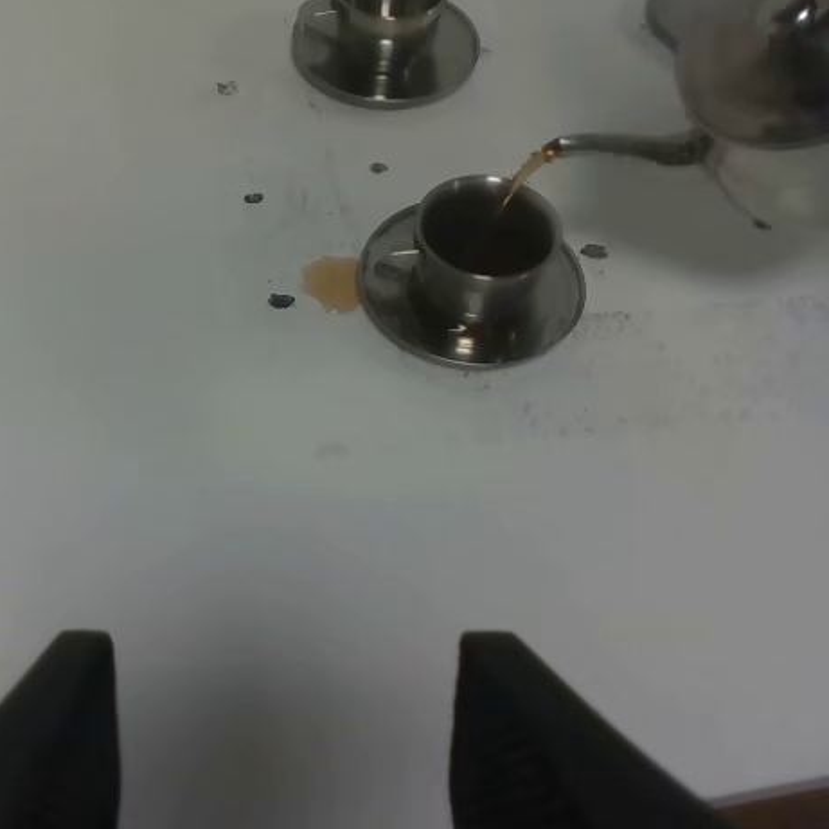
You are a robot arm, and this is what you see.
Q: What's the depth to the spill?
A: Around 0.461 meters.
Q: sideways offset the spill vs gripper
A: Right: 0.027 meters.
